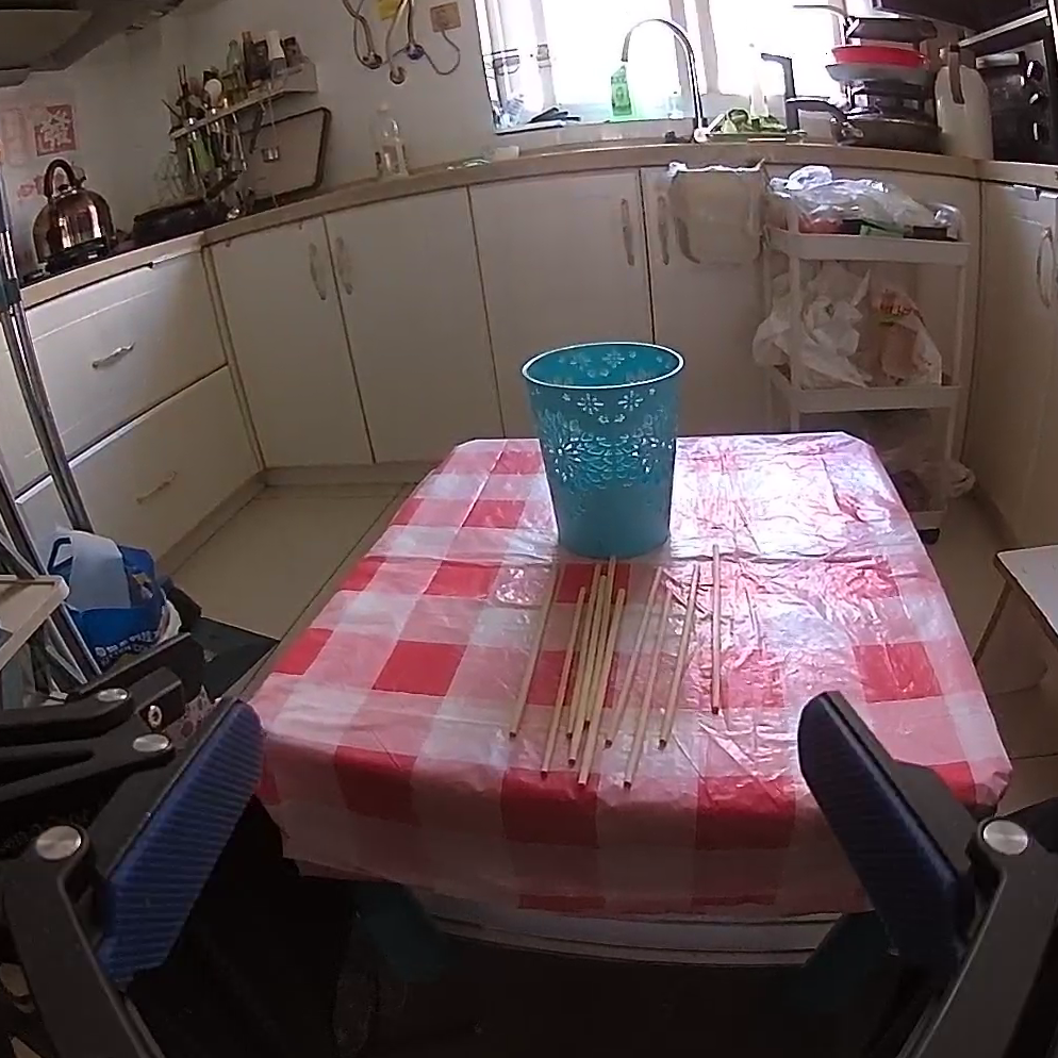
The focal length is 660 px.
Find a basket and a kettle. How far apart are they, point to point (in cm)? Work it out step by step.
Basket: pixel (605, 401), depth ≈ 47.6 cm
Kettle: pixel (72, 218), depth ≈ 126.7 cm
Difference across the image ≈ 143.3 cm
Depth difference = 126.7 - 47.6 = 79.1 cm
Total distance = √(difference across the image² + depth difference²) = √(143.3² + 79.1²) = 163.7 cm
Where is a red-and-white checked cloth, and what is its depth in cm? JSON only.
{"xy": [397, 772], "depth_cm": 37.1}
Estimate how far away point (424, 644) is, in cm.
48.1
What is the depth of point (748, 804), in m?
0.317
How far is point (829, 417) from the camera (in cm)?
118.3
